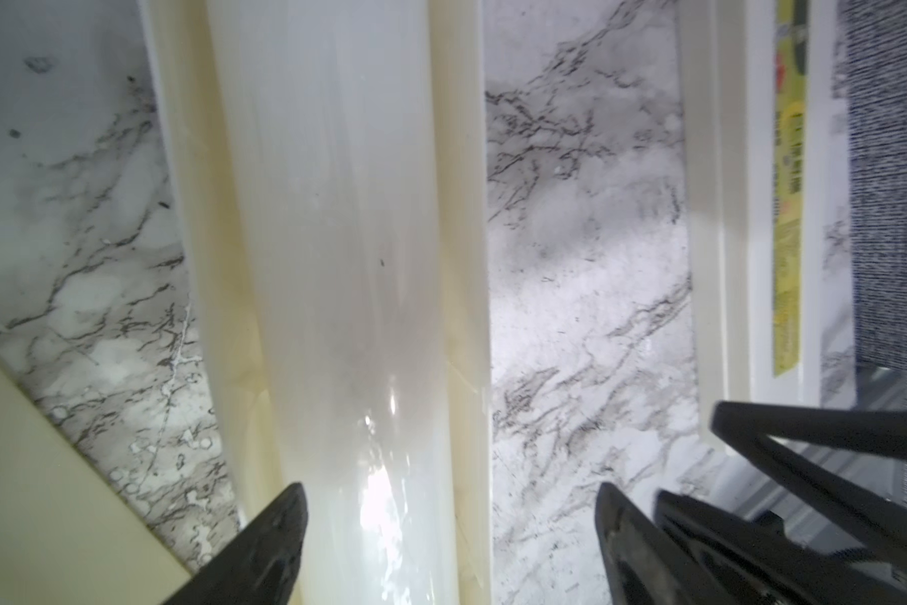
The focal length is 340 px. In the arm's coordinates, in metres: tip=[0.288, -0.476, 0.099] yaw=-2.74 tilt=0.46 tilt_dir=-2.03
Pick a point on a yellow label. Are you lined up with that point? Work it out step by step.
Yellow label: at (787, 311)
Spot straight below the gripper: (385, 386)
Gap right in the image ≈ 0.251 m
Gap up in the image ≈ 0.027 m
Image right, in the arm's axes = (cos(yaw), sin(yaw)) = (cos(-2.74), sin(-2.74)) = (-0.920, -0.391)
Image up, in the arm's axes = (-sin(yaw), cos(yaw)) = (0.391, -0.920)
Move = gap right × image right + gap up × image up = 0.251 × (-0.920, -0.391) + 0.027 × (0.391, -0.920) = (-0.220, -0.123) m
Target = tip + move = (0.288, -0.476) + (-0.220, -0.123) = (0.068, -0.599) m
Distance to move = √((-0.220)² + (-0.123)²) = 0.252 m
Lined up (within 0.02 m)? 0.252 ≥ 0.02, so no
